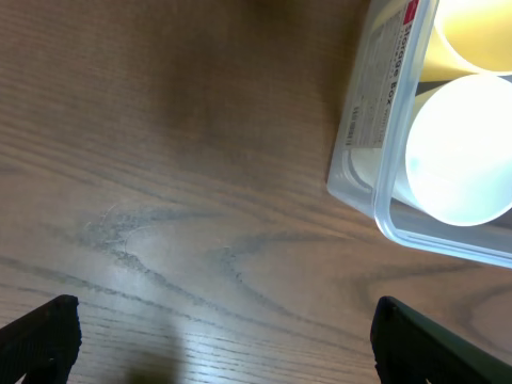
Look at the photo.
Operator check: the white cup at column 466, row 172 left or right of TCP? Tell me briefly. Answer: The white cup at column 466, row 172 is positioned to the gripper's right.
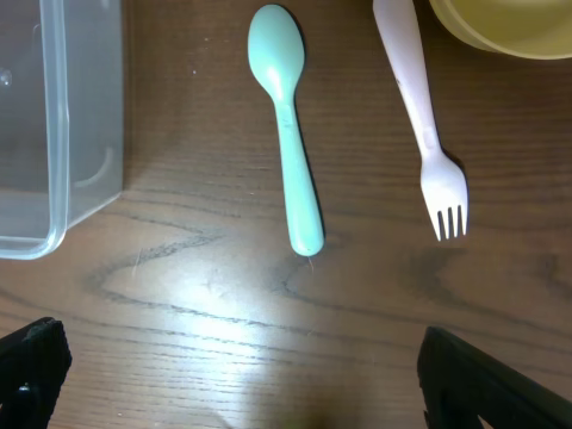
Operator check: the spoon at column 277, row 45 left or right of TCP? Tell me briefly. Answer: The spoon at column 277, row 45 is positioned to the gripper's right.
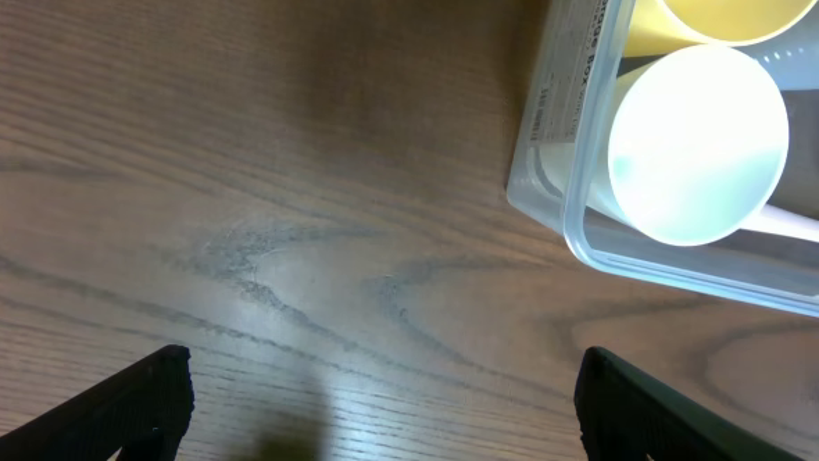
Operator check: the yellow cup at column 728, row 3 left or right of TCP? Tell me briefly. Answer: The yellow cup at column 728, row 3 is positioned to the gripper's right.
